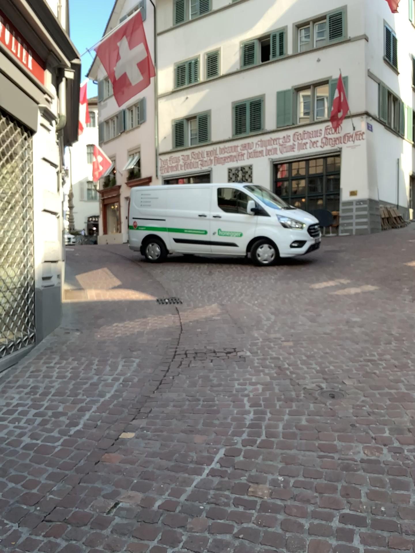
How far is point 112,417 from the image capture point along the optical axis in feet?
10.2

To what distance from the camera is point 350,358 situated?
3.97 meters

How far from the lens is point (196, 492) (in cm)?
225

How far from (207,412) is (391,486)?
126 cm

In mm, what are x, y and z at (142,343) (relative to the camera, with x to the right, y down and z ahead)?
(-665, 694, 4695)

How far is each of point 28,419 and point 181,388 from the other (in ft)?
3.58

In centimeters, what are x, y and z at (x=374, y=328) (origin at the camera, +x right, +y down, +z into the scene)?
(172, 55, 481)

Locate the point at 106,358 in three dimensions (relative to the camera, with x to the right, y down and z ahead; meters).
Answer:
(-0.94, 0.76, 4.24)

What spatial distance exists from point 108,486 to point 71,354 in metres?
2.14

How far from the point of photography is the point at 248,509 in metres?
2.09

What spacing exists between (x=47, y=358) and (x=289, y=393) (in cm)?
222

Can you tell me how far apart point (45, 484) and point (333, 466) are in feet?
4.88

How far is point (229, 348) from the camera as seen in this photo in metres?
4.49

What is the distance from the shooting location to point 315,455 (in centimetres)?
248

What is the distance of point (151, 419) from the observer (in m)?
3.05

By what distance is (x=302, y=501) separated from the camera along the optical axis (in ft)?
6.96

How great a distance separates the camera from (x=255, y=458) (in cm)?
251
